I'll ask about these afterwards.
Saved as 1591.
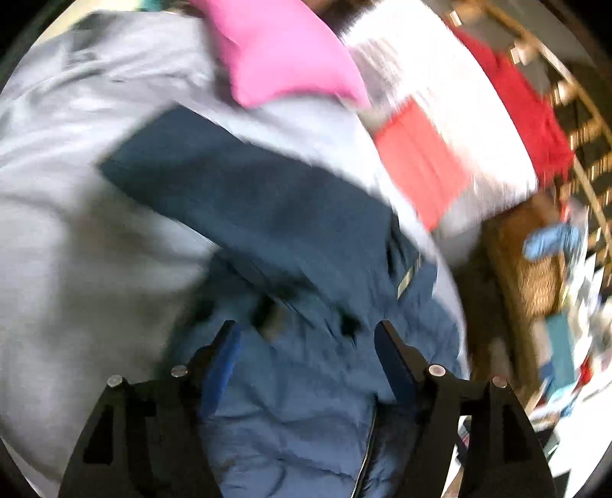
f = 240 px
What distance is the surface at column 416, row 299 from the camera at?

The surface at column 416, row 299 sits about 0.35 metres away.

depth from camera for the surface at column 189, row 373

Approximately 0.07 metres.

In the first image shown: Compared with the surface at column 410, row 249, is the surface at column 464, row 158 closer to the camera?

No.

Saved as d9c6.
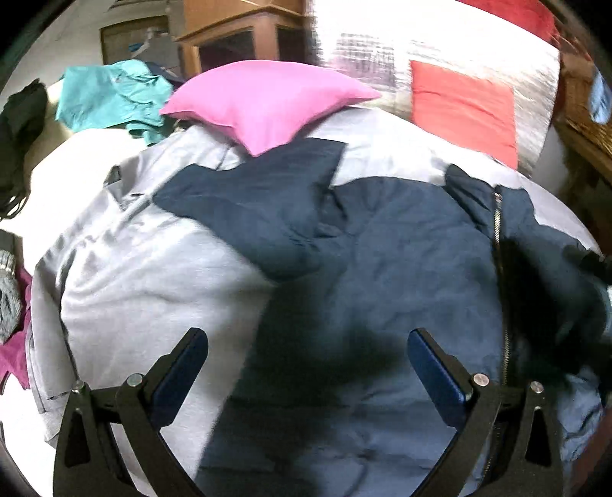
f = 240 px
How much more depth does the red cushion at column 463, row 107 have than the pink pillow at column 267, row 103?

Depth difference is 0.17 metres.

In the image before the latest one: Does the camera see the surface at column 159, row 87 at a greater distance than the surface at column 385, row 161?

No.

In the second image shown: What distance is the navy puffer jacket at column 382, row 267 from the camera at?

It's roughly 0.23 metres from the lens.

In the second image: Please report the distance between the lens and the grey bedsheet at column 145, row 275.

The camera is 0.26 metres from the grey bedsheet at column 145, row 275.

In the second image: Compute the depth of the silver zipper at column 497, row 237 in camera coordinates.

Close to 0.24 metres.

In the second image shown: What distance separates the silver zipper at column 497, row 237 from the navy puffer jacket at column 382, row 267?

That's roughly 0.19 metres.

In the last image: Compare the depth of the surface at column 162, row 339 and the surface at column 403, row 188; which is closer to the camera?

The surface at column 162, row 339 is closer to the camera.

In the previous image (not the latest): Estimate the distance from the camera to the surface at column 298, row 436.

It's 0.14 metres away.

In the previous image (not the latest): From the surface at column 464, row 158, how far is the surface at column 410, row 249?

It comes to 0.73 metres.

